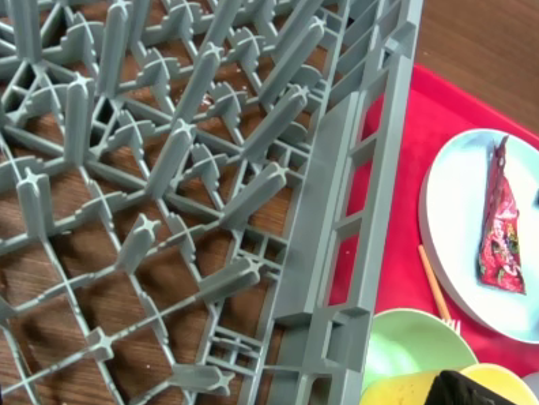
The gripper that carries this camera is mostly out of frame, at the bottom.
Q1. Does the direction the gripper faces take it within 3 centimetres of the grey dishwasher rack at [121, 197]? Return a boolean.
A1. false

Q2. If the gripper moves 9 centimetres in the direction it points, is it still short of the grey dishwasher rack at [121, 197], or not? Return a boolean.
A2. true

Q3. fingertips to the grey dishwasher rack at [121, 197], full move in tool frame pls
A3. 5.6 centimetres left, then 2.2 centimetres down, then 17.7 centimetres forward

